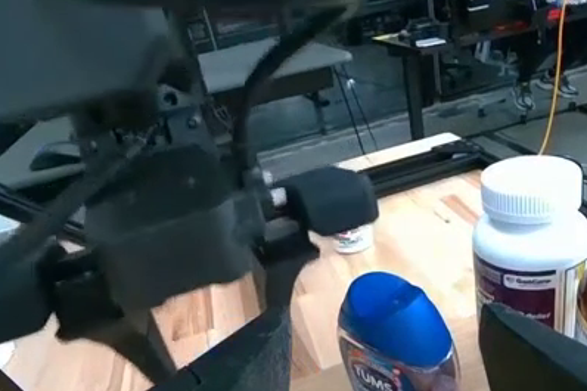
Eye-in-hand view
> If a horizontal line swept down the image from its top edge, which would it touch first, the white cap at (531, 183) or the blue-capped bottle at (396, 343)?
the white cap
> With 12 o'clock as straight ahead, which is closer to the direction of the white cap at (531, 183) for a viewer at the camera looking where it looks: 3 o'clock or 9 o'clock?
3 o'clock
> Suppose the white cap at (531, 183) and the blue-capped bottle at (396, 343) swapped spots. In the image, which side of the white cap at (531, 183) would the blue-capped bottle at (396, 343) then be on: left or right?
right
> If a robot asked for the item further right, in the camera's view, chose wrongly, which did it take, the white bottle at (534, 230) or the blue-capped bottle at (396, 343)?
the blue-capped bottle
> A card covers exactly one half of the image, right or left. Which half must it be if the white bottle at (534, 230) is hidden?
right
